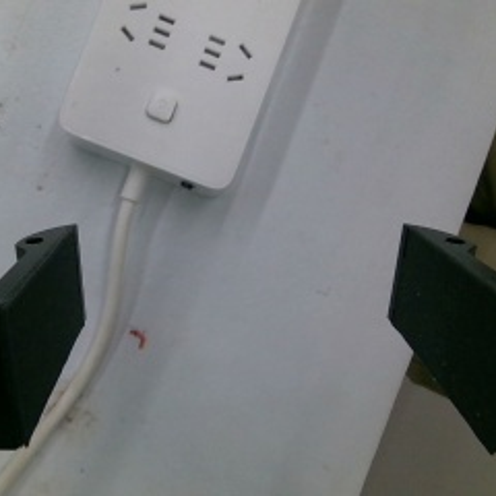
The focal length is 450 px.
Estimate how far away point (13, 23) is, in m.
0.230
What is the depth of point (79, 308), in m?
0.116
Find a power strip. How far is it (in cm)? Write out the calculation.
Position in the image: (184, 83)
Endpoints: (91, 35), (261, 99)
Size in the image = √((261 - 91)² + (99 - 35)²) = 182 px
Actual size ≈ 8.3 cm
Depth = focal length · actual size / size in the image = 450 · 8.3 / 182 = 20.5 cm
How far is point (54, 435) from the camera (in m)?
0.232
